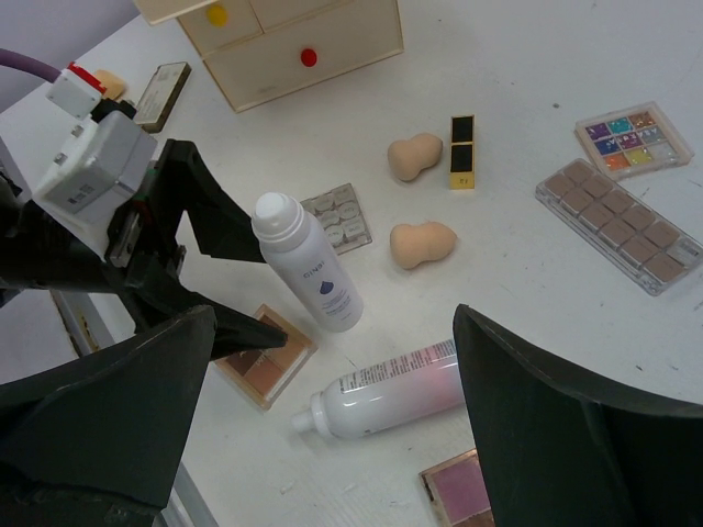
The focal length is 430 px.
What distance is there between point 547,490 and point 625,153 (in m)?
0.390

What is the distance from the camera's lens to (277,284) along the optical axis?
0.409 metres

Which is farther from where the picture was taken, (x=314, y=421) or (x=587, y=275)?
(x=587, y=275)

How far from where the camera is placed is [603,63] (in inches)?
17.31

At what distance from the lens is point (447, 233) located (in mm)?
362

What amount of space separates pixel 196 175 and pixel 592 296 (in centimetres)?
30.5

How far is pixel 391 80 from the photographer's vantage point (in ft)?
1.661

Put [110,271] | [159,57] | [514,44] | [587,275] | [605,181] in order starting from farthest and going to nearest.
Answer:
1. [159,57]
2. [514,44]
3. [605,181]
4. [587,275]
5. [110,271]

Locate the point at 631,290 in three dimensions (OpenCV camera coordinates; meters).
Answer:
(0.214, 0.016, 0.326)

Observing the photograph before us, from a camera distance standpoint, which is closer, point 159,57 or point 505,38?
point 505,38

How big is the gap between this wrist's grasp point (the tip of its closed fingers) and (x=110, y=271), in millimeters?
154

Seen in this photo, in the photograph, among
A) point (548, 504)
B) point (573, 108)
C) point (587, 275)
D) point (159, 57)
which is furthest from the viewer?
point (159, 57)

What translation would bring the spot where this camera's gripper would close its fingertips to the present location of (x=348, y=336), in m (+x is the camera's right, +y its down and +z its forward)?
(0.004, 0.040, 0.217)

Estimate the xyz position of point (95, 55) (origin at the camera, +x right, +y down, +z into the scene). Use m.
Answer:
(-0.437, -0.365, 0.723)

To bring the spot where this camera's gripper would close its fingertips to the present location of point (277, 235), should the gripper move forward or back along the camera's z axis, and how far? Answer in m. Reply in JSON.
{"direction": "forward", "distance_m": 0.103}

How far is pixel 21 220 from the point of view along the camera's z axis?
0.243 meters

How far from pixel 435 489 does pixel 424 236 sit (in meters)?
0.189

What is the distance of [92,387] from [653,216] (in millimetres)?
392

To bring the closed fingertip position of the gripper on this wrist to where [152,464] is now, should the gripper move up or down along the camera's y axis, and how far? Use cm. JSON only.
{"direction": "down", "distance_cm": 3.2}

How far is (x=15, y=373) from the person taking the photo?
1.426ft

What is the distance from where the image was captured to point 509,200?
39.1 centimetres

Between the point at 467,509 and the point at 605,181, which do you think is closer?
the point at 467,509

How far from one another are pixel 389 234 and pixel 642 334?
0.706 ft

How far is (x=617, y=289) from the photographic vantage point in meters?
0.329

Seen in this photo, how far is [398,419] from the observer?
298 mm

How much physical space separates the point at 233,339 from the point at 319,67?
0.370 m

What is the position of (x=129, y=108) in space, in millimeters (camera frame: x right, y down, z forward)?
(-112, -81, 214)
